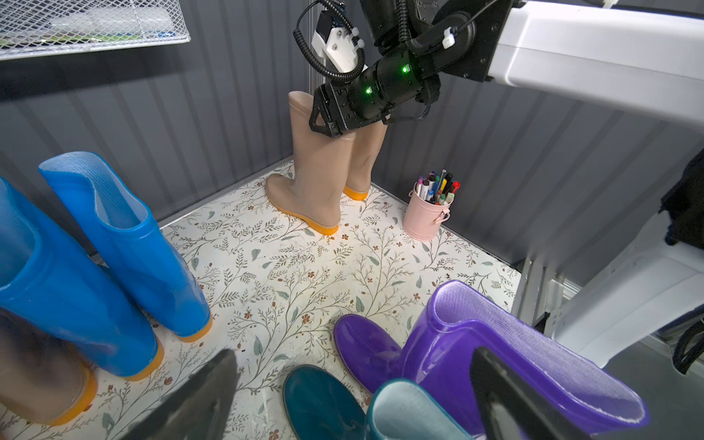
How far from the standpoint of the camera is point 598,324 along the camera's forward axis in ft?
0.929

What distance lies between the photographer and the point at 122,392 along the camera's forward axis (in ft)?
1.172

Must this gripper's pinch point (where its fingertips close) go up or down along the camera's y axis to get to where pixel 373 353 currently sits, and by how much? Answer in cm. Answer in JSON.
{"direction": "down", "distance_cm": 14.5}

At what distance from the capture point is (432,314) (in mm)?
208

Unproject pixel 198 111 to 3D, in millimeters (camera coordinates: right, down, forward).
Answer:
(-342, -225, 549)

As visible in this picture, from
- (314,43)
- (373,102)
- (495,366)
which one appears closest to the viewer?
(495,366)

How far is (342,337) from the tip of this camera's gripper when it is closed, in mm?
343

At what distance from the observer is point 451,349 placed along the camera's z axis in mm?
233

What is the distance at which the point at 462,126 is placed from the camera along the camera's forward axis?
0.573 meters

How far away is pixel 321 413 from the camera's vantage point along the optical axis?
32.8cm

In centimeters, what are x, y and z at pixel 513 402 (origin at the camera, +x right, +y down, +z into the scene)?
(4.6, 4.9, 7.0)

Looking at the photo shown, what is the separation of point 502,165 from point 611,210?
0.682 ft

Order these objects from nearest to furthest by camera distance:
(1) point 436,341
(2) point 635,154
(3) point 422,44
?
(1) point 436,341 → (3) point 422,44 → (2) point 635,154

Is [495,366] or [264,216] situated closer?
[495,366]

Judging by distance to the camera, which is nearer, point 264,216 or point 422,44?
point 422,44

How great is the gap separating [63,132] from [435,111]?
27.95 inches

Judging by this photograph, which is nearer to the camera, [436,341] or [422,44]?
[436,341]

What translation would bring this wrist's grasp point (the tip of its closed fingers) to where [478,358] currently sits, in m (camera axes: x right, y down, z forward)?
(0.046, -0.004, -0.006)

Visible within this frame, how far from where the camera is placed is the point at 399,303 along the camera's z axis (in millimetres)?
507

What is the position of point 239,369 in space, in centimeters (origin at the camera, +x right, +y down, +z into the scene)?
(-18.0, 22.6, 39.6)

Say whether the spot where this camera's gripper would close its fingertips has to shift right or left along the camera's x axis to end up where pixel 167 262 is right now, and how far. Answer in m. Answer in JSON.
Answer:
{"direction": "left", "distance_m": 0.206}

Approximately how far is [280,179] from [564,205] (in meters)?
0.649

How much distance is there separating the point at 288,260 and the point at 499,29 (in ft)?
1.597

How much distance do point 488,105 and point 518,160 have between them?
0.130 metres

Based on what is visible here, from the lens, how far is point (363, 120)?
1.163 feet

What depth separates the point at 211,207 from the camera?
0.618 metres

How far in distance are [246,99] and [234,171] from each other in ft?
0.608
